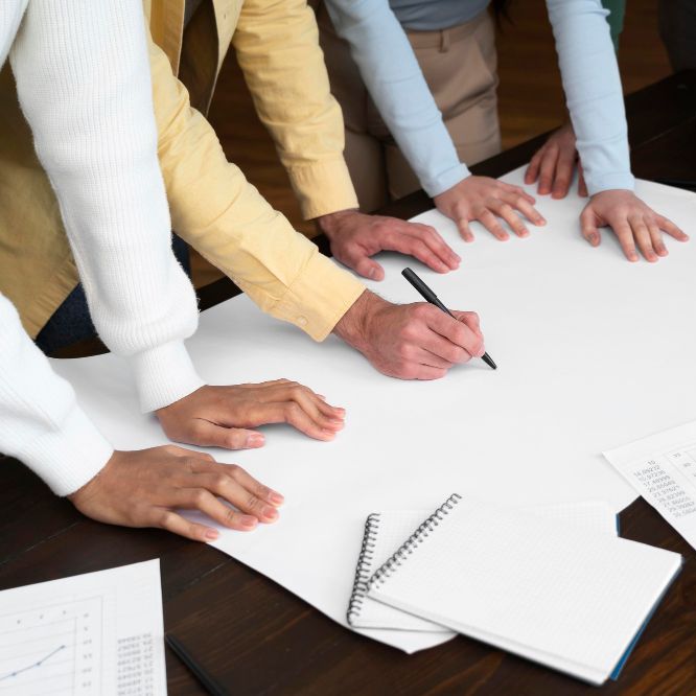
Query: is the point at <581, 391> further away than 0.6 meters from cam
(yes/no)
Result: Yes.
Query: Find the distance between the black pen at <436, 302> and the spiral notebook at <528, 583>. Measure in meters.
Result: About 0.41 meters.
Query: Could you estimate how far the black pen at <436, 302> is from the camera? Measure in meters.
Result: About 1.58 meters.
Query: How far off is the yellow shirt cuff at <319, 297> from whoever took this picture? Measure in meters.
Result: About 1.56 meters.
Query: Checking: how far is the point at <277, 404> from the yellow shirt cuff at <319, 297>? Measure in meters.
Result: About 0.15 meters.
Query: is the camera less than 2.1 meters away from the spiral notebook at <528, 583>
(yes/no)
Result: Yes.
Query: How far away does the point at <277, 404> sit from the point where this was shot? Measure in meters.
Result: About 1.44 meters.
